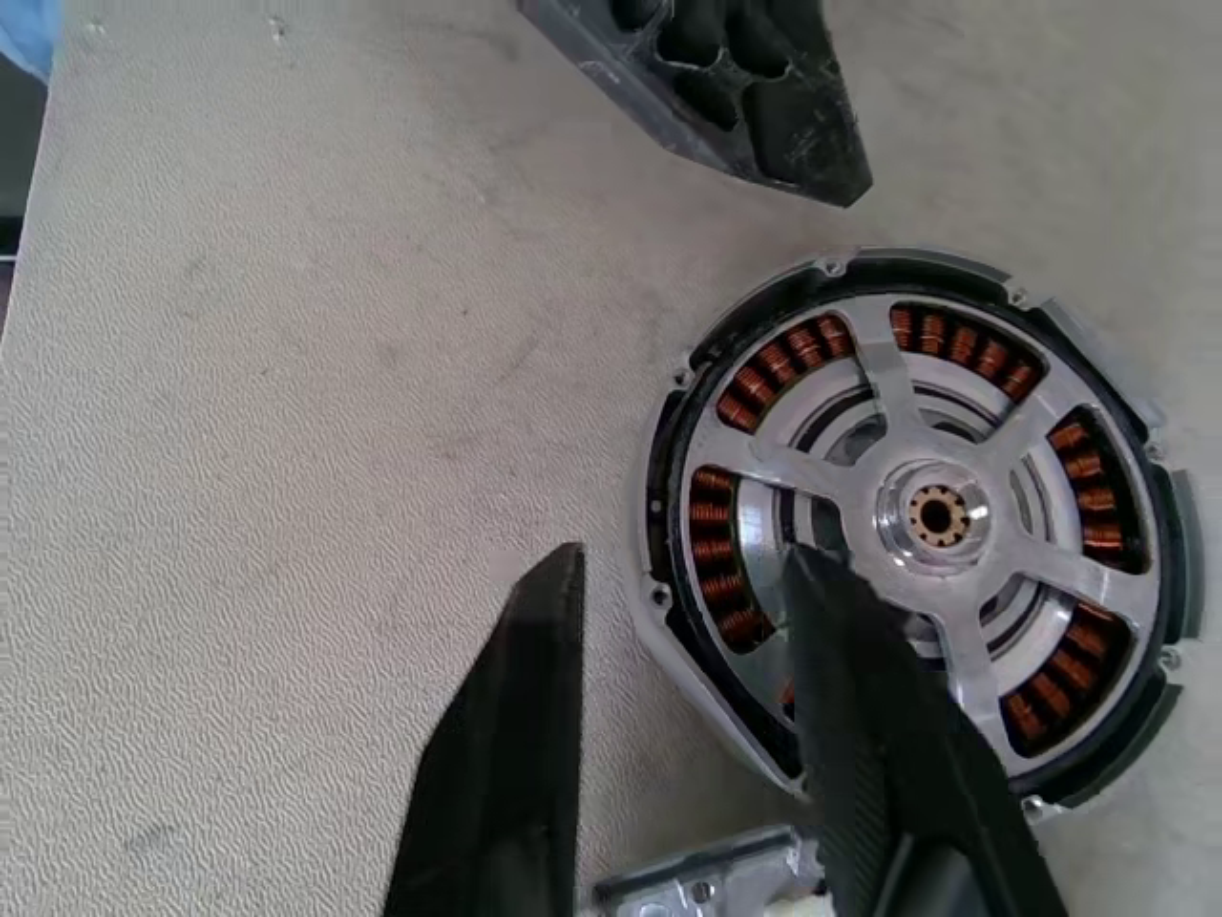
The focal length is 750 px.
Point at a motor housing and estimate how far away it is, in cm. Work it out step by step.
Location: (673, 461)
Edges: (638, 505), (1199, 551)
Size in pixels = √((1199 − 638)² + (551 − 505)²) = 563 px
Real size ≈ 8.6 cm
Depth = focal length × real size / size in pixels = 750 × 8.6 / 563 = 11.5 cm
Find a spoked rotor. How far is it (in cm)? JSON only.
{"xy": [936, 512], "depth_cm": 11.4}
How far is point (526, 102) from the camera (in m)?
0.158
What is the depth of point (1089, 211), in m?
0.164
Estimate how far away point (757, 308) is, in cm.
12.6
